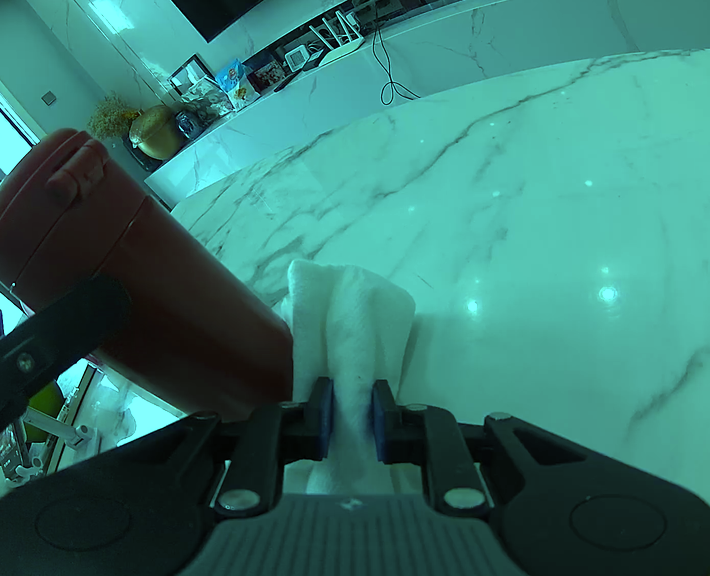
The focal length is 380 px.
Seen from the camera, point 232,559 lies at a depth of 4.1 cm.
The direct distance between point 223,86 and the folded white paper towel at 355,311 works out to 195.3 cm.
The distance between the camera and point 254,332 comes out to 13.8 cm.
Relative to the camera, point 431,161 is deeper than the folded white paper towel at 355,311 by 14.6 cm.
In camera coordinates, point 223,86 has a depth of 166.8 cm.
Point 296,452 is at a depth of 8.8 cm.
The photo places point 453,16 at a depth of 103.1 cm.
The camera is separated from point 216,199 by 53.5 cm.
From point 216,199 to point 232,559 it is 55.6 cm.
